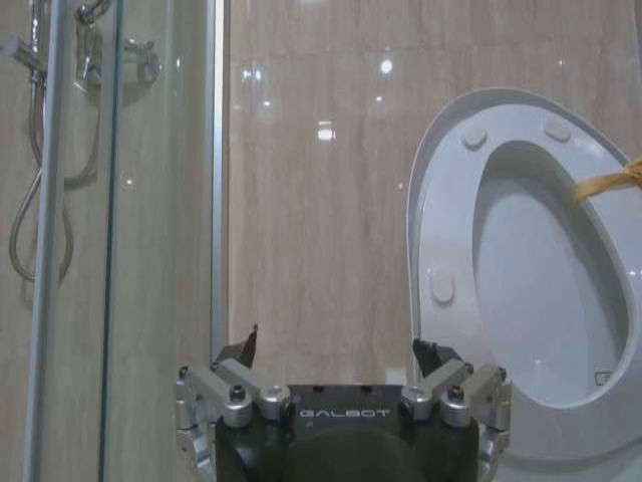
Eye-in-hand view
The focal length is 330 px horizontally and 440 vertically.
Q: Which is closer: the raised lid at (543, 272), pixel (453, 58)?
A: the raised lid at (543, 272)
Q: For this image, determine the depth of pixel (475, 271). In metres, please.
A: ~0.521 m
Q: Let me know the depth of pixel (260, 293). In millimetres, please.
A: ~807 mm
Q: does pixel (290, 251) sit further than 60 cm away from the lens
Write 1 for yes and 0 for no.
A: 1
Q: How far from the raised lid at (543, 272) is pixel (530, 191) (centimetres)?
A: ~10.6 cm
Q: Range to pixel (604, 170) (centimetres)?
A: ~48.8 cm
